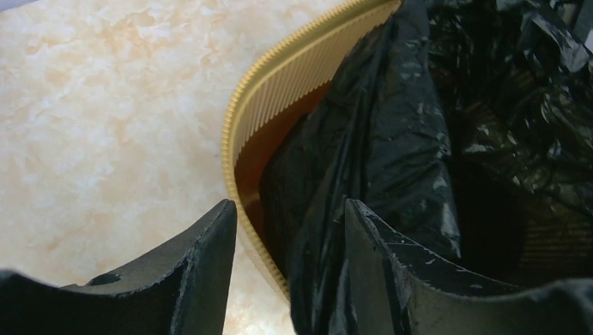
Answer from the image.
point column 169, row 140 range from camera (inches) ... 19
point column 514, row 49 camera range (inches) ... 11
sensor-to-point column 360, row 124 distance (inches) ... 8
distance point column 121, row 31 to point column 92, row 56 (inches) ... 2
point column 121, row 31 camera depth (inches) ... 20
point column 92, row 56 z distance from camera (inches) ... 19
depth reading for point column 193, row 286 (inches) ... 3
